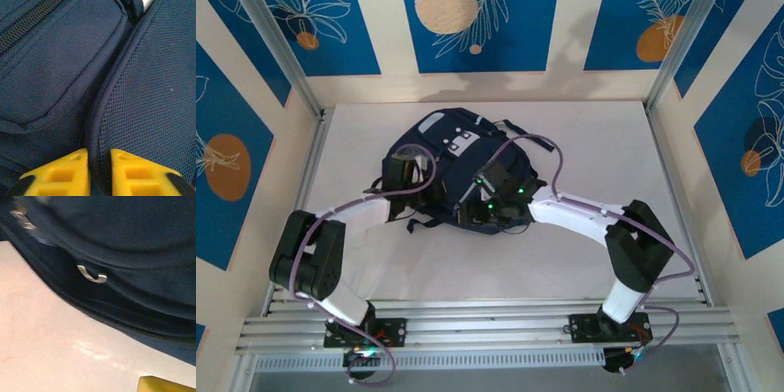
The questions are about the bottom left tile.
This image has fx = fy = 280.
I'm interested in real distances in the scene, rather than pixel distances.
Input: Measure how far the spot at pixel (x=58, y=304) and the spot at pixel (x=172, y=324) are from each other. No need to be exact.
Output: Straight line: 9 cm.
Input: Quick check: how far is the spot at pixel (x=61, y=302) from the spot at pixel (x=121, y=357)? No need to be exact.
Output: I get 6 cm.
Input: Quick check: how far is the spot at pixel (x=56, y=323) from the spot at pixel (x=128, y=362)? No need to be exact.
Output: About 6 cm.
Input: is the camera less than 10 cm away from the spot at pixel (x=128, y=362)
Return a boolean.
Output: false
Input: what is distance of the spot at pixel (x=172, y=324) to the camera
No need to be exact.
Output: Depth: 13 cm.
